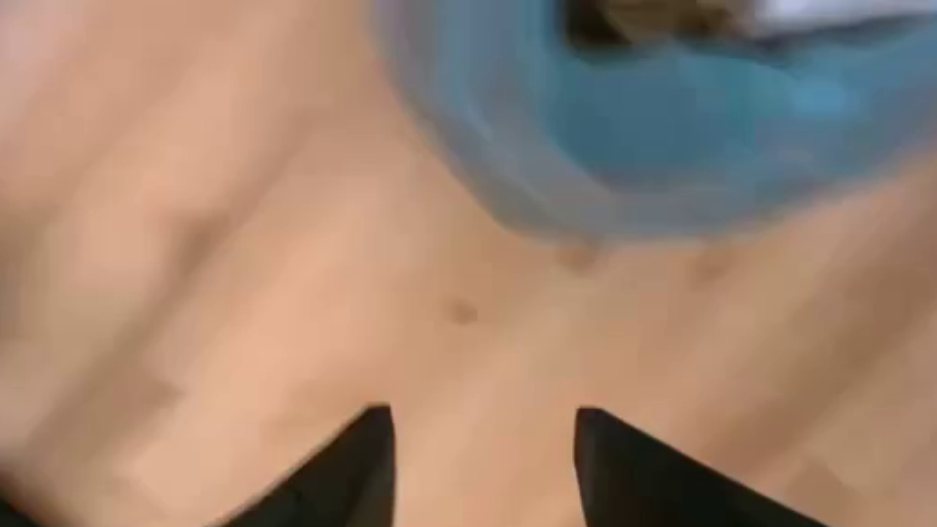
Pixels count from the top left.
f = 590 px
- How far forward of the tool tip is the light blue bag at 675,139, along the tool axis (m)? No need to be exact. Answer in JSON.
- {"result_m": 0.25}
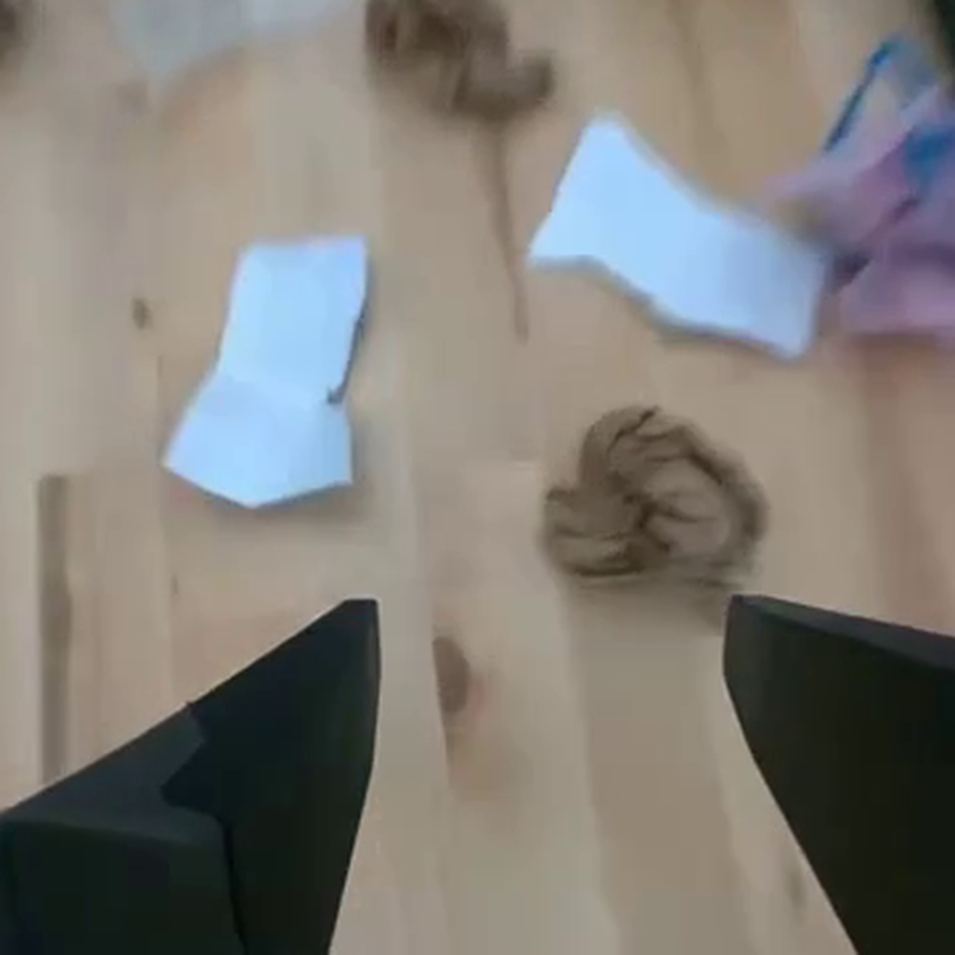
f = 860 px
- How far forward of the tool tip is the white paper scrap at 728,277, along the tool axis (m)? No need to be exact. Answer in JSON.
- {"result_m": 0.23}
